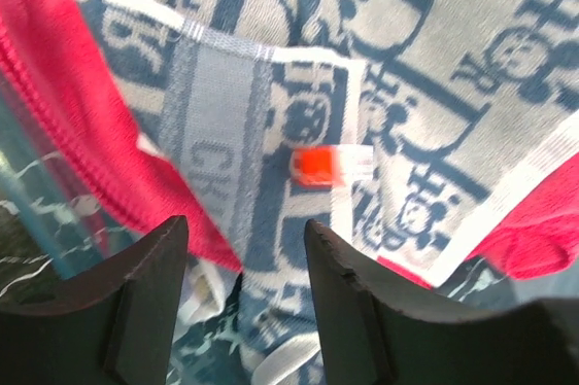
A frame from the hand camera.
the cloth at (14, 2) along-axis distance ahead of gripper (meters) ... 0.057
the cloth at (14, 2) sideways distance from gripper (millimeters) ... 82 to the left
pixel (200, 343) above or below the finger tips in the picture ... below
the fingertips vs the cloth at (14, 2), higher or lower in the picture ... lower
